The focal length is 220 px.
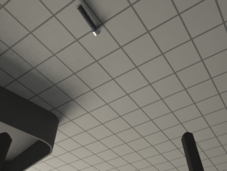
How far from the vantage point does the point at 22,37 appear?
0.239 metres

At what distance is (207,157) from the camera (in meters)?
0.423

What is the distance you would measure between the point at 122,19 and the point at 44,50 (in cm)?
9.6

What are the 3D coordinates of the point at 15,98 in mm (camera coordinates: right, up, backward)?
(-133, -17, -297)

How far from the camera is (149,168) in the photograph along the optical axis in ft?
1.497

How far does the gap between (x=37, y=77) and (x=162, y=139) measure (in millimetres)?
233

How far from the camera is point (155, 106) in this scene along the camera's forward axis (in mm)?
318

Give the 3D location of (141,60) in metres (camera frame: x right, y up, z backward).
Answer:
(0.033, 0.030, -0.259)

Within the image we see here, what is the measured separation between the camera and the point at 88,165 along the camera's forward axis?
45.0cm

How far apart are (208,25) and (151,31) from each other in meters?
0.060

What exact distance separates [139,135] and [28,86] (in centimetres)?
19.8

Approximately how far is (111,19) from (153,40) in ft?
0.172

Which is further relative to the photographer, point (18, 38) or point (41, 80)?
point (41, 80)

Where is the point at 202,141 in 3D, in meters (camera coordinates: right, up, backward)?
(0.158, -0.098, -0.382)

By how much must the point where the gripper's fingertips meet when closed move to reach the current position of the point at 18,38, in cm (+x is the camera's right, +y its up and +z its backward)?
(-9.5, 8.0, -11.3)

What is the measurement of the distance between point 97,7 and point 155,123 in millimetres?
206

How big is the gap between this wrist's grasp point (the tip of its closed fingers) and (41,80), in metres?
0.181

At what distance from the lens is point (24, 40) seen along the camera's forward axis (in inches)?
9.48

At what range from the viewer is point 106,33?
0.234 metres

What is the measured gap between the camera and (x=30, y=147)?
38.5cm

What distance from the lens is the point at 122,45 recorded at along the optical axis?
0.802ft
